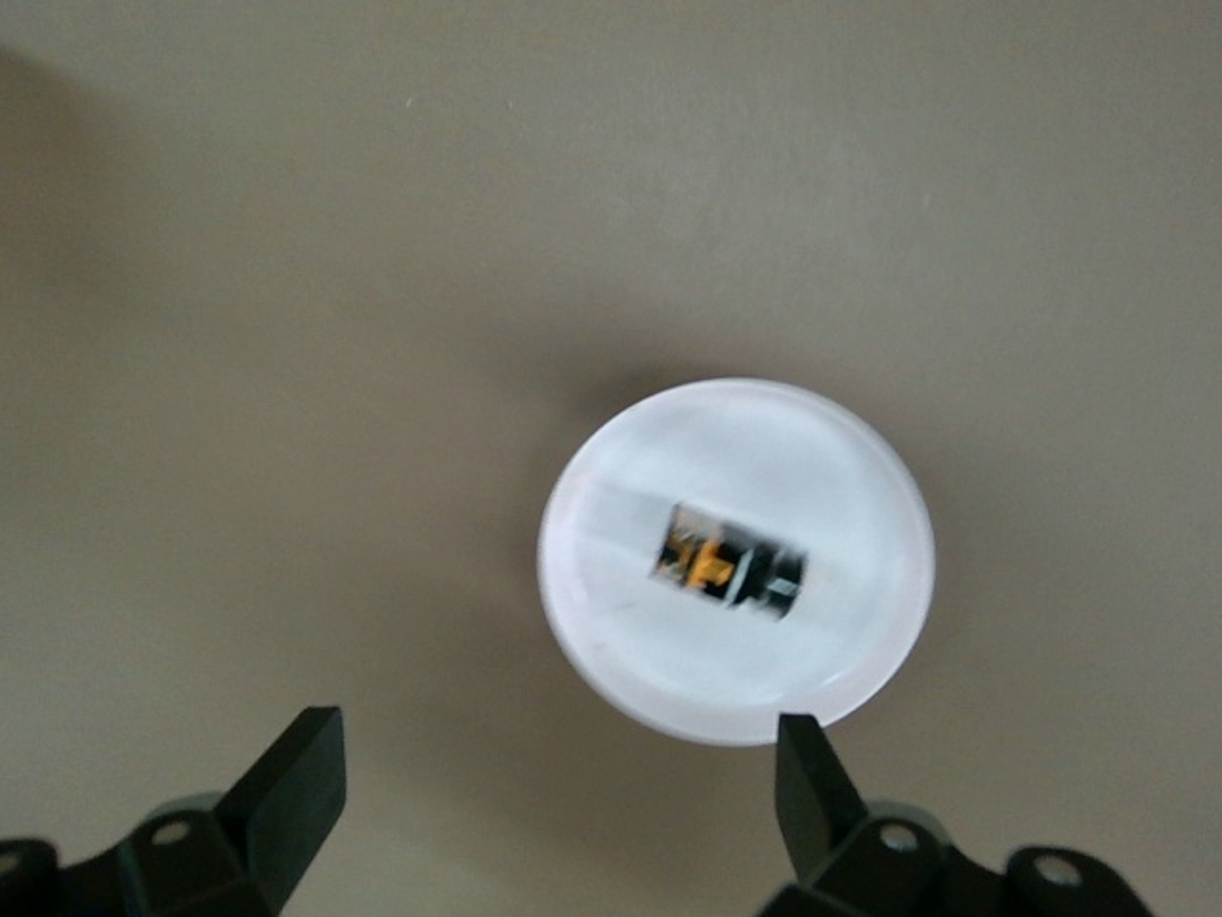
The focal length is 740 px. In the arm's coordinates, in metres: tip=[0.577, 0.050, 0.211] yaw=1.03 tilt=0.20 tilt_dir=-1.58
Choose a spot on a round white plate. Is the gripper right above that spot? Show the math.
Round white plate: pixel (770, 463)
Going straight down, the gripper lands at: (659, 496)
Error right in the picture ≈ 0.052 m
Error up in the picture ≈ 0.018 m
Picture right, in the arm's axes = (cos(yaw), sin(yaw)) = (cos(1.03), sin(1.03)) = (0.515, 0.857)
Picture up, in the arm's axes = (-sin(yaw), cos(yaw)) = (-0.857, 0.515)
Move = error right × picture right + error up × picture up = 0.052 × (0.515, 0.857) + 0.018 × (-0.857, 0.515) = (0.011, 0.054) m
Target = tip + move = (0.577, 0.050) + (0.011, 0.054) = (0.588, 0.104) m
Distance to move = √(0.011² + 0.054²) = 0.055 m
Lined up (within 0.02 m)? 0.055 ≥ 0.02, so no
